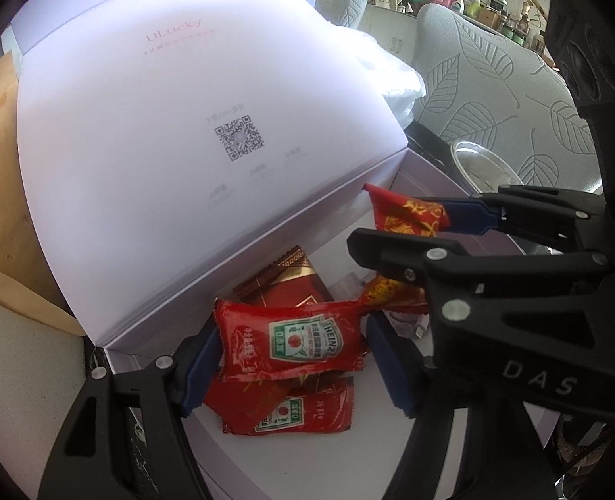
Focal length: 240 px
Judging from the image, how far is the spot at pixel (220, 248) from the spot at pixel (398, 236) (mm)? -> Roughly 75 mm.
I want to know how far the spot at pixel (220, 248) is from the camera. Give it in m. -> About 0.102 m from the camera.
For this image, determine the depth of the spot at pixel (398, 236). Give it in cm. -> Maybe 9.1 cm.
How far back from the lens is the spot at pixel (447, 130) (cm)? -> It's 34.1 cm away.
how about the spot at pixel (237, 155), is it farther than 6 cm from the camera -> yep
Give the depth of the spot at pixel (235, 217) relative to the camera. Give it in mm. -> It's about 104 mm away.
